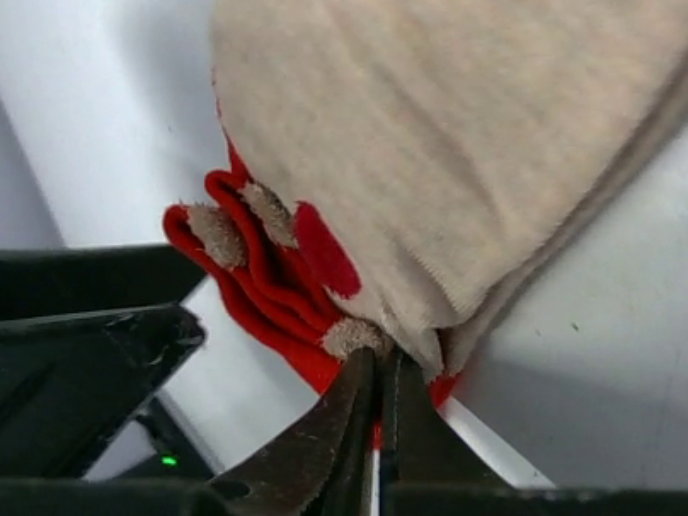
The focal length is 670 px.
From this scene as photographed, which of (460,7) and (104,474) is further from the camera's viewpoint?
(104,474)

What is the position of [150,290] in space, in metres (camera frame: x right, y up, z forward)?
(-0.061, -0.010, 0.218)

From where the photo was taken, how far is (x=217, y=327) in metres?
0.296

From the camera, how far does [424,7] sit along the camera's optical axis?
0.097 meters

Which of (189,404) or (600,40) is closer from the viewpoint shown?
(600,40)

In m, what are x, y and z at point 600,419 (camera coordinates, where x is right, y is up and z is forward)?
(0.043, -0.027, 0.107)

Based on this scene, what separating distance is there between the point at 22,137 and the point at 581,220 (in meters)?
0.550

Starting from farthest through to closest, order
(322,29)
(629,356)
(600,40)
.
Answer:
(322,29)
(629,356)
(600,40)

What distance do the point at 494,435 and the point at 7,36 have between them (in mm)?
394

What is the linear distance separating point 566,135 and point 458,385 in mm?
72

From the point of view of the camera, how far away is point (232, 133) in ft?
0.522

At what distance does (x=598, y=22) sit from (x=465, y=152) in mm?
30

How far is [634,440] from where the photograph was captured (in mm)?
101

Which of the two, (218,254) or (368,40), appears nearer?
(368,40)

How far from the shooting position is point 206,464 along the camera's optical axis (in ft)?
1.523

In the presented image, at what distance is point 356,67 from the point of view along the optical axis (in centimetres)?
11.3

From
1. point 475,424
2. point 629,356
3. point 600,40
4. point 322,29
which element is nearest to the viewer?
point 600,40

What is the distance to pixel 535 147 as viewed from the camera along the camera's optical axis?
8.8 centimetres

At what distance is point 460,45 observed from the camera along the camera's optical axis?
93 millimetres

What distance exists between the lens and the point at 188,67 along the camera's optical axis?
0.193 m

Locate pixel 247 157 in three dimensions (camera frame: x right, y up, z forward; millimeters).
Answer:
(-22, 23, 156)

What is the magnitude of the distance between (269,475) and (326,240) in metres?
0.071

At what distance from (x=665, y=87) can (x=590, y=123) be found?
0.035ft
